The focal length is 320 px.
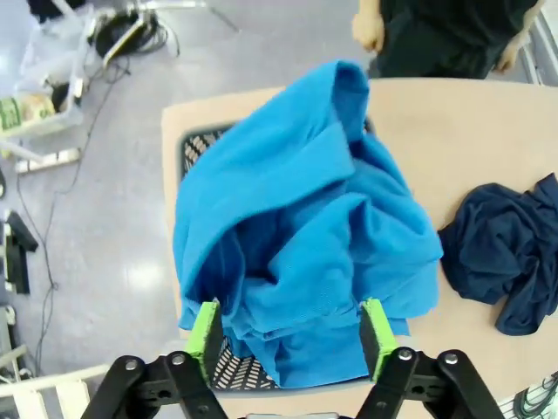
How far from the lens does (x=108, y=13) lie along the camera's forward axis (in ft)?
4.80

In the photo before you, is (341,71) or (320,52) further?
(320,52)

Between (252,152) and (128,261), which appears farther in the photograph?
(128,261)

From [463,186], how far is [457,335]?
23.8 centimetres

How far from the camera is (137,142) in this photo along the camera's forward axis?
1.38 meters

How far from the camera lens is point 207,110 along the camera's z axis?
1.542 ft

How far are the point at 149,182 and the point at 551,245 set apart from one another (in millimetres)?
1435

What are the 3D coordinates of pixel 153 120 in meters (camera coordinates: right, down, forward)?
(-0.600, -0.423, 1.388)

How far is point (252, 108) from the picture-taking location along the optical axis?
468 millimetres

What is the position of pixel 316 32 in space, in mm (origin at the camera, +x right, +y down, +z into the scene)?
(184, -878, 1408)

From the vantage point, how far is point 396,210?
25.1 cm

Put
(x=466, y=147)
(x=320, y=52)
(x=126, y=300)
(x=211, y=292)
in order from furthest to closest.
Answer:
(x=320, y=52), (x=126, y=300), (x=466, y=147), (x=211, y=292)

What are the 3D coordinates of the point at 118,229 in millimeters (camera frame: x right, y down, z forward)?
(-750, 93, 1337)

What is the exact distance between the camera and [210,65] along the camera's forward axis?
4.620 ft

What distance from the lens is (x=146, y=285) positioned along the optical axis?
4.276 ft

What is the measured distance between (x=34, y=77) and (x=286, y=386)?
6.519 ft

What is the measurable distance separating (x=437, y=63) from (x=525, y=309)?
0.55 metres

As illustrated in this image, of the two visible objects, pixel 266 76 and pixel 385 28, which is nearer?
pixel 385 28

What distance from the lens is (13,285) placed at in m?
1.32

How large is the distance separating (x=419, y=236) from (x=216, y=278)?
15.6 cm

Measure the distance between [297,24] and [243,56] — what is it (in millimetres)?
332

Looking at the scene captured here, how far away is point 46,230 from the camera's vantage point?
1.36 metres

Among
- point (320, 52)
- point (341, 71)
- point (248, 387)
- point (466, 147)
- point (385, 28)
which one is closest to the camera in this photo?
point (341, 71)
